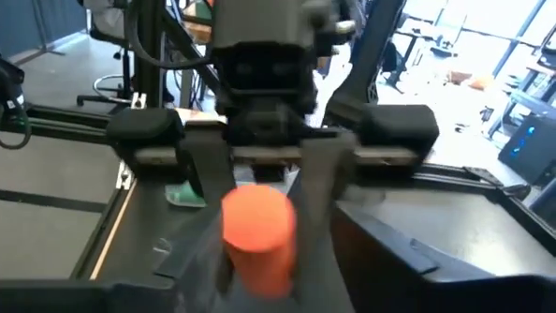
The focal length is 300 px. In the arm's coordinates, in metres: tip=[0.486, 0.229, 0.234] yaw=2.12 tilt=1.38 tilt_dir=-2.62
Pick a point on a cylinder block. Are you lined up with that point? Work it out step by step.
Cylinder block: pixel (258, 233)
Spot straight below the gripper: (282, 223)
Gap right in the image ≈ -0.008 m
Gap up in the image ≈ -0.003 m
Image right, in the arm's axes = (cos(yaw), sin(yaw)) = (cos(2.12), sin(2.12)) = (-0.522, 0.853)
Image up, in the arm's axes = (-sin(yaw), cos(yaw)) = (-0.853, -0.522)
Move = gap right * image right + gap up * image up = -0.008 * (-0.522, 0.853) + (-0.003) * (-0.853, -0.522) = (0.007, -0.005) m
New position = tip + move = (0.486, 0.229) + (0.007, -0.005) = (0.493, 0.224) m
Length of the move = sqrt(0.007^2 + (-0.005)^2) = 0.009 m
Lined up (within 0.02 m)? 0.009 < 0.02, so yes
